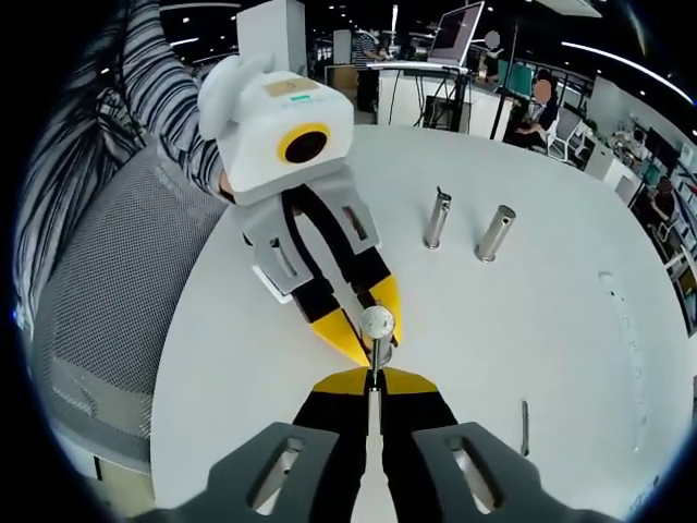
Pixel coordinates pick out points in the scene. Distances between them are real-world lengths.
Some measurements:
* **dist pixel (506, 274) to pixel (416, 97):** 1930 mm
* **farther object (pixel (547, 235) | pixel (506, 274)):** pixel (547, 235)
* **more remote of pixel (402, 205) and pixel (437, 216):** pixel (402, 205)
* **Distance (pixel (395, 203), pixel (402, 205)):** 9 mm
* **estimated depth of pixel (228, 340):** 173 mm
* **distance between pixel (547, 235) and pixel (437, 216):** 205 mm
* **pixel (416, 97) camera distance:** 1500 mm
